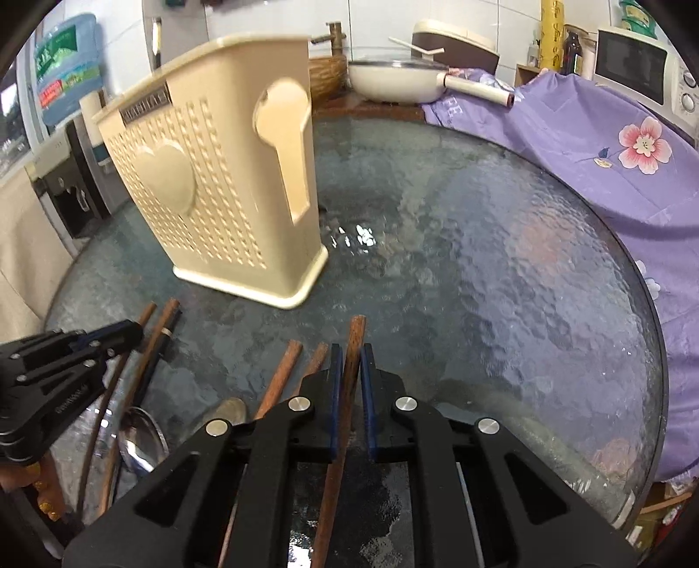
- distance from camera to the white pan at pixel (393, 79)?
- around 51.4 cm
- Work out which of the spot at (439, 336) and the spot at (246, 83) is closer to the camera.
- the spot at (246, 83)
- For this image, determine the depth of the spot at (244, 442).
- around 6.3 cm
- Estimate the distance from the camera to the spot at (311, 251).
- around 18.4 cm
